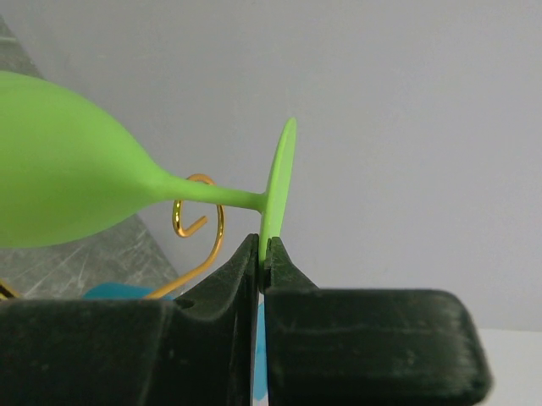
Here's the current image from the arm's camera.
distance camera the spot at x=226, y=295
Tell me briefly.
In this image, the depth of the spot at x=226, y=295 is roughly 8.0 cm.

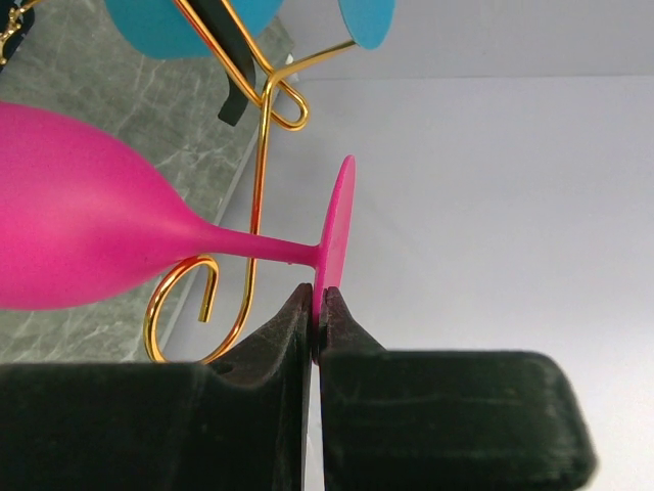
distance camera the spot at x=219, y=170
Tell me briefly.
In this image, the depth of the spot at x=219, y=170 is roughly 52.7 cm.

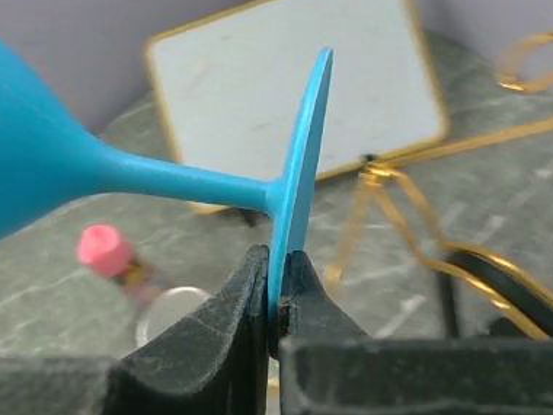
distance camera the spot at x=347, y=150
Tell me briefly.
In this image, the depth of the spot at x=347, y=150 is roughly 62.1 cm.

